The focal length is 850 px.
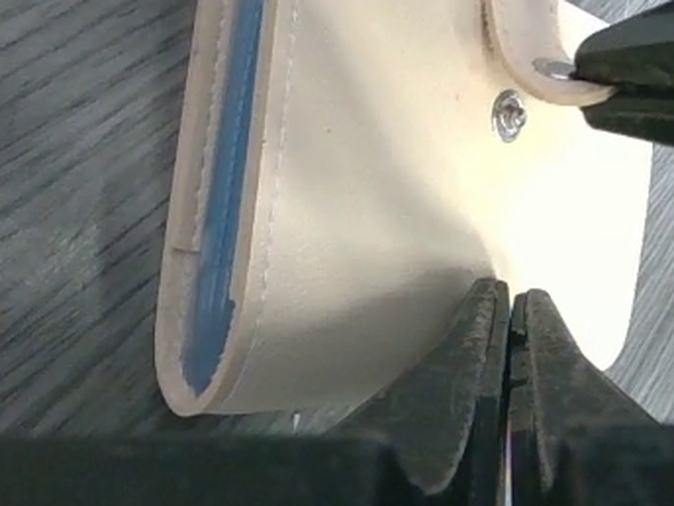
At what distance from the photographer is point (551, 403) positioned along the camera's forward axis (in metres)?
0.09

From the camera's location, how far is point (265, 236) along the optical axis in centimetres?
11.4

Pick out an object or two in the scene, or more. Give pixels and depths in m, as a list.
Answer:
- card holder [355,175]: 0.123 m
- blue card [228,146]: 0.119 m

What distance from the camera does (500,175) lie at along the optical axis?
14.4 centimetres

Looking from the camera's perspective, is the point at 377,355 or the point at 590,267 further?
the point at 590,267

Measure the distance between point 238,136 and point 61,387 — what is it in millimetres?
38

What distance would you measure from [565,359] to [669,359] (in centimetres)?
14.8

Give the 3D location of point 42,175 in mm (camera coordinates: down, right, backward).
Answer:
(-10, -35, -111)

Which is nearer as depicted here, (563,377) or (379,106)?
(563,377)

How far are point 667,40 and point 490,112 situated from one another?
1.35 inches

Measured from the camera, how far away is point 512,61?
0.14 metres

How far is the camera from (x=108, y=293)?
119 millimetres

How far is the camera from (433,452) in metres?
0.08

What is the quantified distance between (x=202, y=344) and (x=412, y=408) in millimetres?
40

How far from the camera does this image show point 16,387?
0.369 ft

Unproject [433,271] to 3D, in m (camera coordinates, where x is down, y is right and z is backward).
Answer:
(0.003, 0.016, -0.136)

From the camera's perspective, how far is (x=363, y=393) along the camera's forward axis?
0.14 m

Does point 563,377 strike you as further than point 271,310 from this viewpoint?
No
